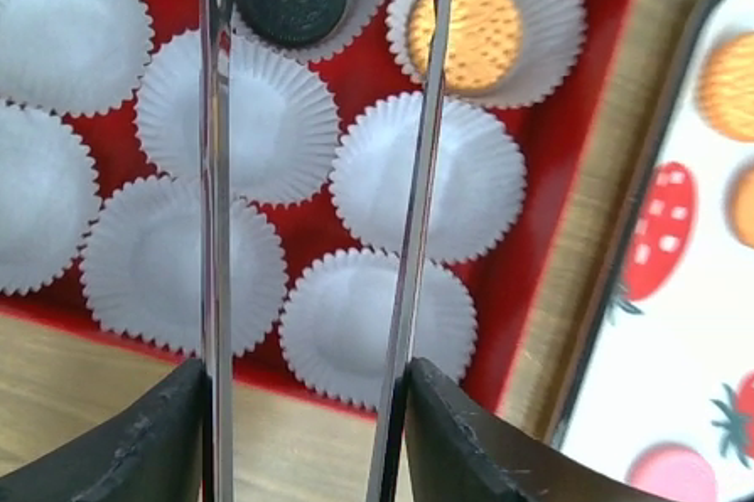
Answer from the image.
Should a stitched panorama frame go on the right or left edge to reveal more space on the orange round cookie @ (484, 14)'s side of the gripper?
right
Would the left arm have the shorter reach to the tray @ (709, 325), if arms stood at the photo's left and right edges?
no
